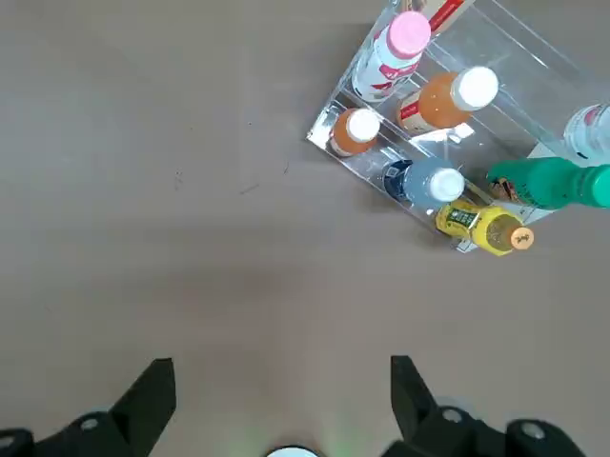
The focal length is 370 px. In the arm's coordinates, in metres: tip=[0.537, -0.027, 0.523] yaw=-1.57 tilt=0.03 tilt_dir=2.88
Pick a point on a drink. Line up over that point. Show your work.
Drink: pixel (445, 102)
Where the gripper would land: (304, 219)
Offset right in the image ≈ 0.153 m
Offset up in the image ≈ 0.152 m
Image right, in the arm's axes = (cos(yaw), sin(yaw)) = (cos(-1.57), sin(-1.57)) = (0.001, -1.000)
Image up, in the arm's axes = (-sin(yaw), cos(yaw)) = (1.000, 0.001)
Move = offset right × image right + offset up × image up = 0.153 × (0.001, -1.000) + 0.152 × (1.000, 0.001) = (0.152, -0.153) m
New position = tip + move = (0.537, -0.027) + (0.152, -0.153) = (0.689, -0.180) m
Distance to move = √(0.152² + (-0.153)²) = 0.216 m
Lined up already (within 0.02 m)? 0.216 ≥ 0.02, so no
